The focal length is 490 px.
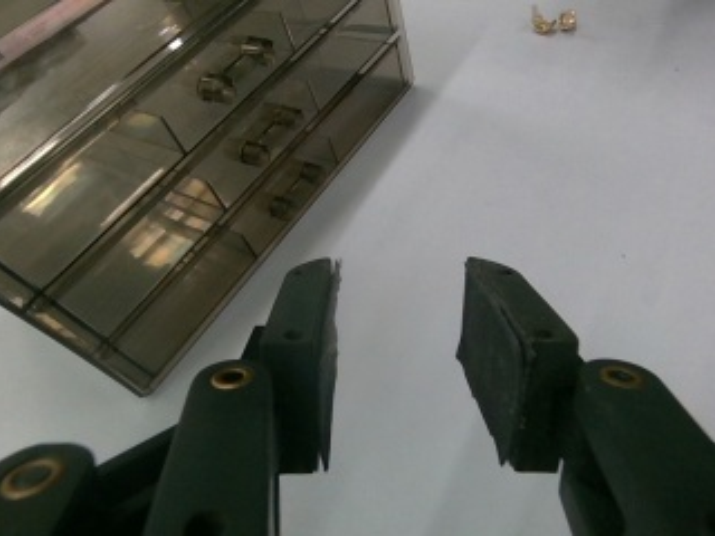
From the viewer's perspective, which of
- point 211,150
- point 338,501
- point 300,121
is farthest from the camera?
point 300,121

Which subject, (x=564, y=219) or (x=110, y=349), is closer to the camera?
(x=110, y=349)

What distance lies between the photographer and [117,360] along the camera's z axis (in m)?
0.192

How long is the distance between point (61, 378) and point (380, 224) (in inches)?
6.67

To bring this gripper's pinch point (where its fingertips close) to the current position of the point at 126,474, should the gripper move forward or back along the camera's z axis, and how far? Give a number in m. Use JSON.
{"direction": "back", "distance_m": 0.050}

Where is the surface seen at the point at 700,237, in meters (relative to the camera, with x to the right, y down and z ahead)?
(0.139, -0.012, 0.196)

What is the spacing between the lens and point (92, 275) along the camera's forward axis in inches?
6.78

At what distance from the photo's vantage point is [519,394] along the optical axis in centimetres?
7.5

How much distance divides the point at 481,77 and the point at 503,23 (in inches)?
2.33

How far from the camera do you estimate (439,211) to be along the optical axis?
0.235m

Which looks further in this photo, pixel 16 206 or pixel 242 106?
pixel 242 106

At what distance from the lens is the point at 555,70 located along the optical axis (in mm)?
279

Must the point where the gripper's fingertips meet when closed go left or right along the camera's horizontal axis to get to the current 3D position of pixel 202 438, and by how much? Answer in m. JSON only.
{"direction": "left", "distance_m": 0.028}

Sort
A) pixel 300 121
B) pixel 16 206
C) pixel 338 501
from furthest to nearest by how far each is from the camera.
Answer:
pixel 300 121
pixel 338 501
pixel 16 206

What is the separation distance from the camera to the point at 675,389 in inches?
6.49

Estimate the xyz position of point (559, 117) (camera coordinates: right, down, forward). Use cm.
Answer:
(10.7, -8.0, 25.5)

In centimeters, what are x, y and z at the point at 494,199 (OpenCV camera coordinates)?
(6.6, -3.3, 23.2)

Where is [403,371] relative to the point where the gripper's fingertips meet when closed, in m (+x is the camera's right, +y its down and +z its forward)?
(0.009, 0.034, 0.078)

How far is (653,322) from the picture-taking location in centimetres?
18.0

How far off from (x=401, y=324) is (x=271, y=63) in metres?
0.124

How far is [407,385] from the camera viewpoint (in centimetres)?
18.7

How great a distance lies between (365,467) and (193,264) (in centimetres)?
10.9

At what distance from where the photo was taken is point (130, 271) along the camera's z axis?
0.603 ft

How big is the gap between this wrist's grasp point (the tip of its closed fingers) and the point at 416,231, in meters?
0.123

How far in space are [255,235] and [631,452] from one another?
19.7cm

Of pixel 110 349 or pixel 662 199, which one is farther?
pixel 662 199

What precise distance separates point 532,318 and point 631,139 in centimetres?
20.1
